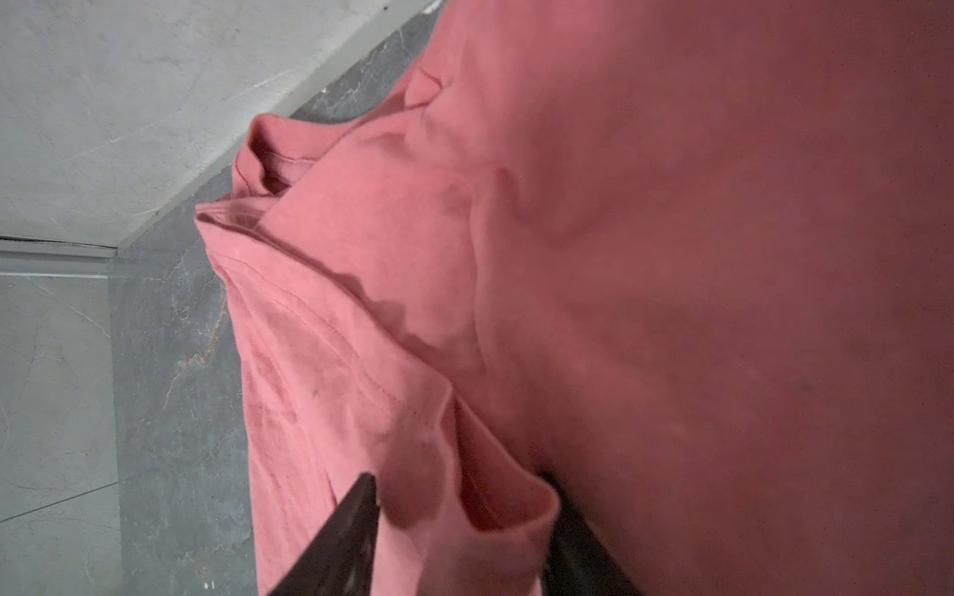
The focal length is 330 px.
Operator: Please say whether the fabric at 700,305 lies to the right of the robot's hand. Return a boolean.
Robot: true
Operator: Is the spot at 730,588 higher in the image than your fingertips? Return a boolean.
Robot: false
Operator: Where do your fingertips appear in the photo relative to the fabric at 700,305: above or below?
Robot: below
